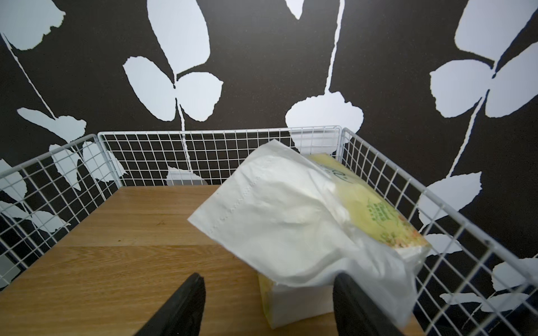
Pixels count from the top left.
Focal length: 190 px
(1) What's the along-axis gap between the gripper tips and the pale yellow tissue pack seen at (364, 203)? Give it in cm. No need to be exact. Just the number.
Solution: 4
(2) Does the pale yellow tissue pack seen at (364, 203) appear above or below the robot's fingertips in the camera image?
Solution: above
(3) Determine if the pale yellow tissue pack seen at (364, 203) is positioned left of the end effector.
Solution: no
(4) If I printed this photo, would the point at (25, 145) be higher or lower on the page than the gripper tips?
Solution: higher
